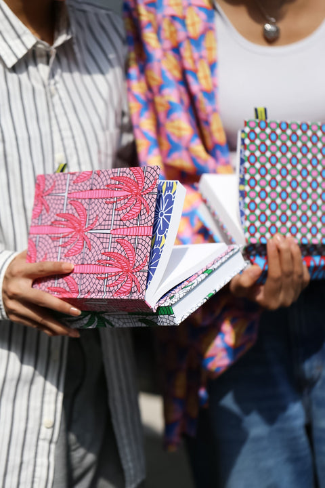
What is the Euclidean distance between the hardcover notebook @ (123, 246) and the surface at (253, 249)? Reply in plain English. It's about 21.9 cm.
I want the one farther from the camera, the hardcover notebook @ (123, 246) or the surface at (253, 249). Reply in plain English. The farther one is the surface at (253, 249).
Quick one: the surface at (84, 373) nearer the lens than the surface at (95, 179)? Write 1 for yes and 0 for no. 0
